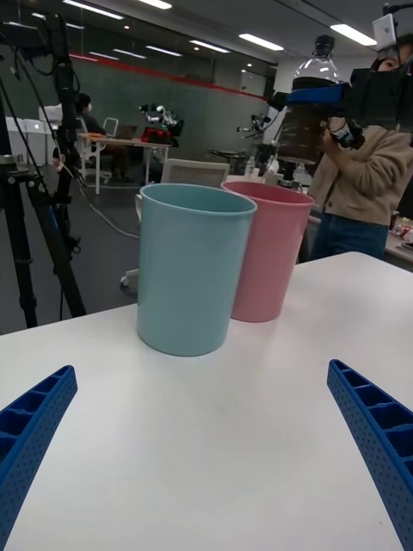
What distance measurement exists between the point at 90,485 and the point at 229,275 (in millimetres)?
265

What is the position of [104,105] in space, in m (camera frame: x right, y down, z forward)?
(-1.497, -2.555, 4.993)

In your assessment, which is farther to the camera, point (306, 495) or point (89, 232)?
point (89, 232)

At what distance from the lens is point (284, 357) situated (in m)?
0.500

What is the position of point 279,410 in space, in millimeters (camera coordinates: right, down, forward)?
(89, 160, 405)

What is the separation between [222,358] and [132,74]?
5747mm

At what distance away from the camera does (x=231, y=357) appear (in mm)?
481

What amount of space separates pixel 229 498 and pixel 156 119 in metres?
4.899

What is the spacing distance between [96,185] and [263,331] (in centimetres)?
435.5

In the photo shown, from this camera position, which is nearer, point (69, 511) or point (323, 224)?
point (69, 511)

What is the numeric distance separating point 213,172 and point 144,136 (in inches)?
130.31

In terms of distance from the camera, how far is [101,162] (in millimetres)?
4682

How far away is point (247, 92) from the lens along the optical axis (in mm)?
5912

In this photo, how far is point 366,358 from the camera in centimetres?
53.3

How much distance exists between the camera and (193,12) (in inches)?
185.94

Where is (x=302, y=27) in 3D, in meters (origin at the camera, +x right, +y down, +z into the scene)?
(1.377, -3.534, 4.746)

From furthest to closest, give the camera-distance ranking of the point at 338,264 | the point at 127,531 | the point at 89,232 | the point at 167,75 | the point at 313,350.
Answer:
1. the point at 167,75
2. the point at 89,232
3. the point at 338,264
4. the point at 313,350
5. the point at 127,531

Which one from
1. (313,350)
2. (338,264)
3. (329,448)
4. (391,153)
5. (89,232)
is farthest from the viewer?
(89,232)

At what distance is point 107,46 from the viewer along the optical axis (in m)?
4.860

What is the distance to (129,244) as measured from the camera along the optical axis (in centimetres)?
313.0

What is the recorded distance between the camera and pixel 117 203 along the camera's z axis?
4.190 m

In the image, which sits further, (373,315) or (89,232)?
(89,232)

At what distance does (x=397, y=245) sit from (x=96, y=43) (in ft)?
16.768
